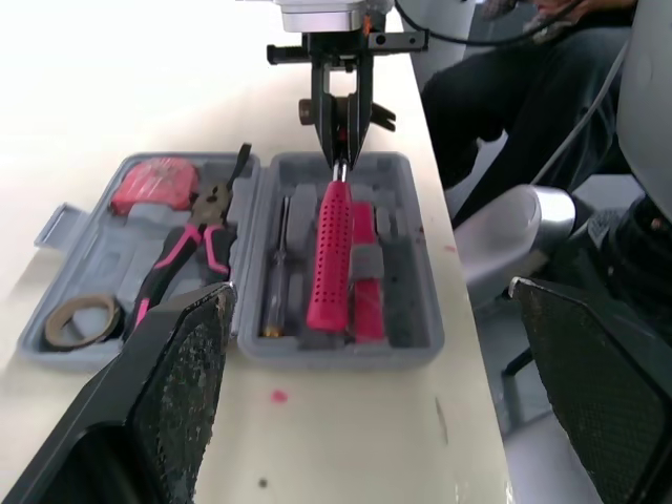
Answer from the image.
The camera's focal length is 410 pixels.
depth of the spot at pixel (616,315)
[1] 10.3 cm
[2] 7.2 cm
2
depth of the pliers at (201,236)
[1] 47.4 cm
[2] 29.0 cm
2
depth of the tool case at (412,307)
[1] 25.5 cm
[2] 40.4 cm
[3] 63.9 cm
1
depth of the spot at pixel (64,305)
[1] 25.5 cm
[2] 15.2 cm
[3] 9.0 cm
1
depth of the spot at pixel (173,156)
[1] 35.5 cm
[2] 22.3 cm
1
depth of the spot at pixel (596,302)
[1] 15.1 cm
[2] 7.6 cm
2
